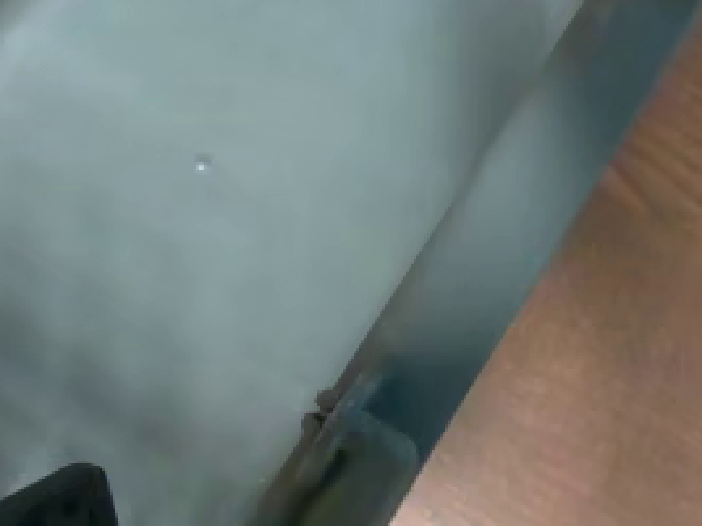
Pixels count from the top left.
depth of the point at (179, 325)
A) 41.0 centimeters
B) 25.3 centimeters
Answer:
A
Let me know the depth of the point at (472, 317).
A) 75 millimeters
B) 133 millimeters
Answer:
B
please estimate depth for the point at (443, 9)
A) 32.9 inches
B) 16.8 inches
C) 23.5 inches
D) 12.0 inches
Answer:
B
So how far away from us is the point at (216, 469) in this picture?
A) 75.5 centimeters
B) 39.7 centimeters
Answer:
B
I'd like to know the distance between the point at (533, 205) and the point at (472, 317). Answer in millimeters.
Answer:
21 millimeters
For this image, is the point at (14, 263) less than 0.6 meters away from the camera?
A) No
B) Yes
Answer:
B
